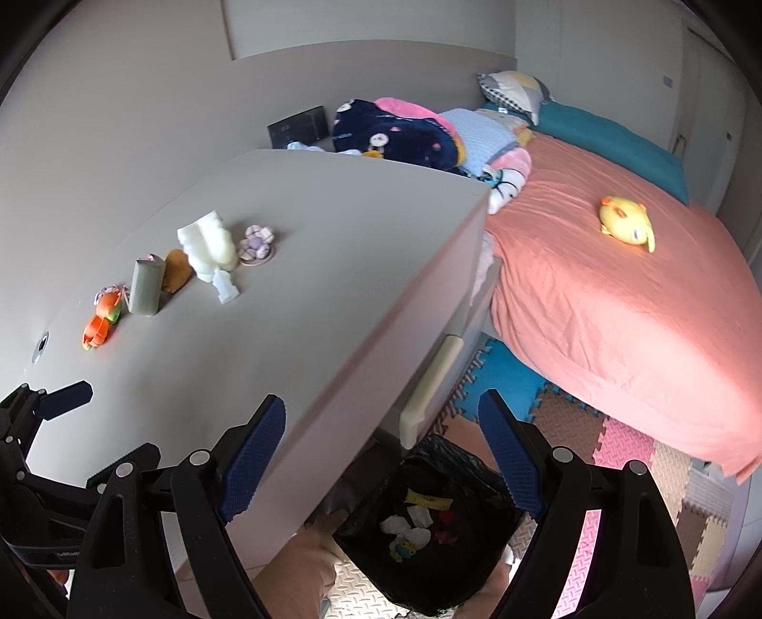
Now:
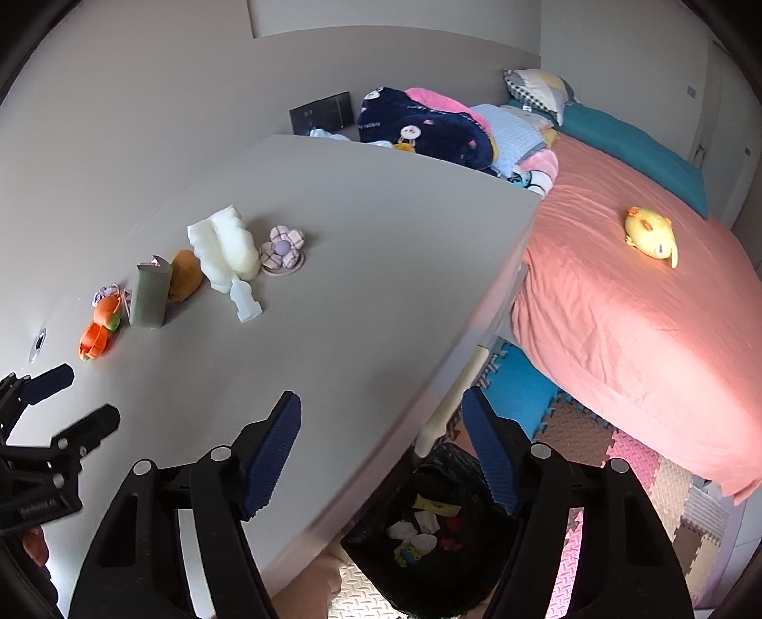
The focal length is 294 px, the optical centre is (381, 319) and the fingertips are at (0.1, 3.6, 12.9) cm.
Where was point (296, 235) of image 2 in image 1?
[267, 232]
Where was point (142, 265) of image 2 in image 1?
[140, 260]
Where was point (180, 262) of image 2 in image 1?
[172, 259]
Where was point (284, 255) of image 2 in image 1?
[257, 249]
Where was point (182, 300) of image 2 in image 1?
[173, 291]
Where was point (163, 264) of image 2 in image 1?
[158, 260]
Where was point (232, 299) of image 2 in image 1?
[215, 285]
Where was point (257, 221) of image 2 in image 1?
[236, 223]
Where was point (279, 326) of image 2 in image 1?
[252, 304]
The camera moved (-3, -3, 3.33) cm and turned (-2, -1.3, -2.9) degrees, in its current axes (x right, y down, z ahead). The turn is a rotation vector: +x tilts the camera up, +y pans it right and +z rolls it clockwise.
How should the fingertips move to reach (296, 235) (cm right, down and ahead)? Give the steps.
Match in image 1: (267, 232)
Lens distortion: too large to triangulate
Estimated depth ≈ 21.9 cm
Right of the camera ≈ -6.7 cm
Down from the camera ≈ -6.6 cm
From the fingertips = (right, down, depth) − fingertips = (-6.7, -6.6, 21.9) − (0.1, 3.6, 12.9) = (-6.8, -10.2, 9.0) cm
Is that point where the fingertips would close? no
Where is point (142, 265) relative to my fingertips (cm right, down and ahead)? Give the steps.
Match in image 1: (140, 260)
Lens distortion: too large to triangulate
Estimated depth ≈ 16.1 cm
Right of the camera ≈ -17.8 cm
Down from the camera ≈ -4.0 cm
From the fingertips = (right, down, depth) − fingertips = (-17.8, -4.0, 16.1) − (0.1, 3.6, 12.9) = (-17.9, -7.6, 3.2) cm
Is that point where the fingertips would close? no
